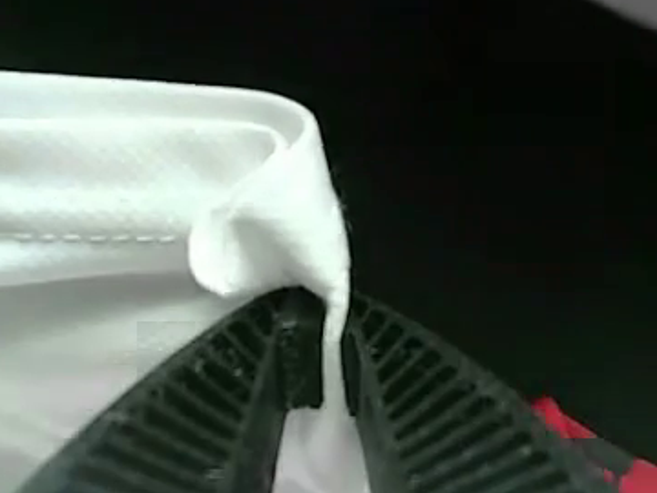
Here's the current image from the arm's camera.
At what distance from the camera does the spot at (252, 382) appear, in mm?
Approx. 109 millimetres.
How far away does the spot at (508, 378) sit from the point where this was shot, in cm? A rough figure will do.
Approx. 27 centimetres.
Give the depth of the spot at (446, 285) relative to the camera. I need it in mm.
Approx. 269 millimetres.
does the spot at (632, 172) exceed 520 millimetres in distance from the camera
Nope.
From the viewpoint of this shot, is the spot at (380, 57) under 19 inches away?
Yep.
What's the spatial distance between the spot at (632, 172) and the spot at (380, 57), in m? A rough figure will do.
Approx. 0.10 metres.
